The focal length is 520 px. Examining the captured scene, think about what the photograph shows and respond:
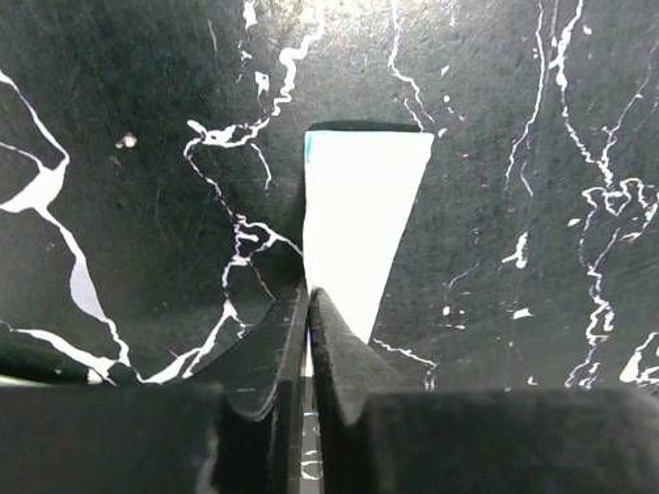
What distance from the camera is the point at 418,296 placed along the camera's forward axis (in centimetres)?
17.2

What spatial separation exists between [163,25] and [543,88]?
0.304ft

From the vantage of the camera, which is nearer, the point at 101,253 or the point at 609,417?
the point at 609,417

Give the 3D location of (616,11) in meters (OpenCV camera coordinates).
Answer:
(0.068, -0.056, 0.121)

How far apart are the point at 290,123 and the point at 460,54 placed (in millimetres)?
42

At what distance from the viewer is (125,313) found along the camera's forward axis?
0.467 feet

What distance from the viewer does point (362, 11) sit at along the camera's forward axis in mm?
105

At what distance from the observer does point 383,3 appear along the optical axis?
0.346 ft

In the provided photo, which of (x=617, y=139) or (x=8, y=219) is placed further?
(x=617, y=139)

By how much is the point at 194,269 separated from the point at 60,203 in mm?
38

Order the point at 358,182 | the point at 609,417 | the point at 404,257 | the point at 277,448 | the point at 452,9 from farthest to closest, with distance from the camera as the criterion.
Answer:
the point at 404,257 → the point at 358,182 → the point at 452,9 → the point at 277,448 → the point at 609,417

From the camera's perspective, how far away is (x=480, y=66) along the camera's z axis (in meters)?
0.12

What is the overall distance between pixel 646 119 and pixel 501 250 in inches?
2.18

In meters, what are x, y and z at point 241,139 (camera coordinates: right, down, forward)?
(-0.020, -0.025, 0.117)

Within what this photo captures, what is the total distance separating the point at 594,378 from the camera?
9.67 inches

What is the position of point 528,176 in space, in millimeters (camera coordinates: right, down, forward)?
(57, -20, 149)

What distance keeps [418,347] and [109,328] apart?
10.7 centimetres

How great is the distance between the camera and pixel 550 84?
13.0 centimetres

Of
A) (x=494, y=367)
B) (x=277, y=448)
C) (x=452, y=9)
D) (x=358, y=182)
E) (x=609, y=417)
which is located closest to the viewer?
(x=609, y=417)

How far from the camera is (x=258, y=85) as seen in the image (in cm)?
11.0

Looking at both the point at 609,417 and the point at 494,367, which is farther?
the point at 494,367

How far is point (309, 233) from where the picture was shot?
5.43 inches

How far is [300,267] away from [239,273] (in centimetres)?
1.8
